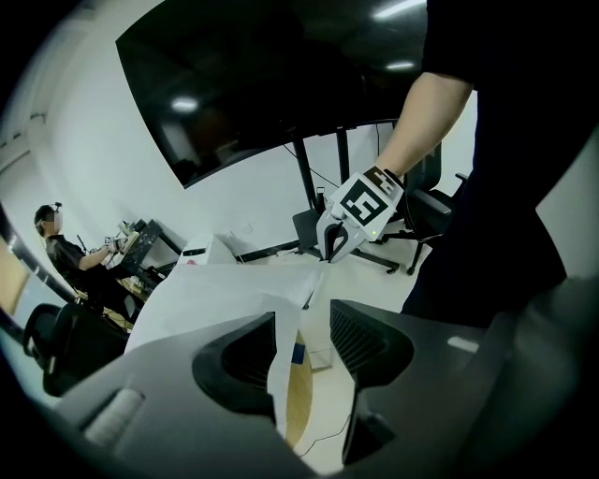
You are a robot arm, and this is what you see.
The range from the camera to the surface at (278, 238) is 127.2 cm.
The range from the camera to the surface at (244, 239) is 122.0 cm.
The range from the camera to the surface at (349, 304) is 8.7 cm.
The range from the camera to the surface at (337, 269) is 111.8 cm.
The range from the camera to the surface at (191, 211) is 94.6 cm.
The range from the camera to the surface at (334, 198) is 20.5 cm.
